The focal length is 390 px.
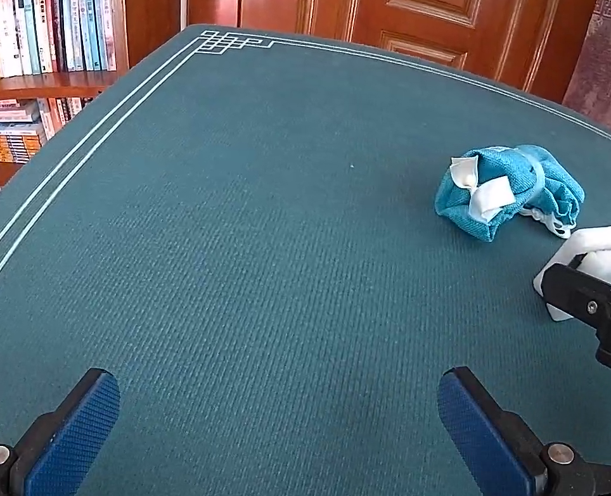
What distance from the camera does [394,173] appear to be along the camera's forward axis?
234 millimetres

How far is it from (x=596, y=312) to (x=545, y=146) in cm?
24.2

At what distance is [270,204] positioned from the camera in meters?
0.20

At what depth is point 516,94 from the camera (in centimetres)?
38.2

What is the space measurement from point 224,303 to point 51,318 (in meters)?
0.08

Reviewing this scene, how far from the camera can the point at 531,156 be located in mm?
202

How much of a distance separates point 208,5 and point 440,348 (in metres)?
0.81

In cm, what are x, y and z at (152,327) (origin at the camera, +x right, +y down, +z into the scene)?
(-6.1, 3.2, 14.6)

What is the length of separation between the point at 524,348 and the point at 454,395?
87 mm

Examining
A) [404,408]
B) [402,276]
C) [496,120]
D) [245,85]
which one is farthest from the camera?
[496,120]

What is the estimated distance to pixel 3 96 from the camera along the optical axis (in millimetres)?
625

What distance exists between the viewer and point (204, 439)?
0.12 meters

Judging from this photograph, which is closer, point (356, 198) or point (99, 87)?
point (356, 198)

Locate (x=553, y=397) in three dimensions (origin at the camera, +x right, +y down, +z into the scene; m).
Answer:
(0.114, 0.066, 0.142)

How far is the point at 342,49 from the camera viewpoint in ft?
1.25

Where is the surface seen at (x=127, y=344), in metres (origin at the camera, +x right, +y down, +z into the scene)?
(-0.069, 0.038, 0.138)

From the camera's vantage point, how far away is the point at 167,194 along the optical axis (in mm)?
198

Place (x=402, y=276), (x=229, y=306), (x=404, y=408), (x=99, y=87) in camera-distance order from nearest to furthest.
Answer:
(x=404, y=408) → (x=229, y=306) → (x=402, y=276) → (x=99, y=87)

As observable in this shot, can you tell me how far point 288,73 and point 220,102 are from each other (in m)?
0.08

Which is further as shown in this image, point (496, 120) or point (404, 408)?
point (496, 120)

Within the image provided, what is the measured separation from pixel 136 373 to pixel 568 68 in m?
0.95

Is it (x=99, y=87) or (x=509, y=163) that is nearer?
(x=509, y=163)

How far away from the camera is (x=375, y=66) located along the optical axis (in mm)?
359
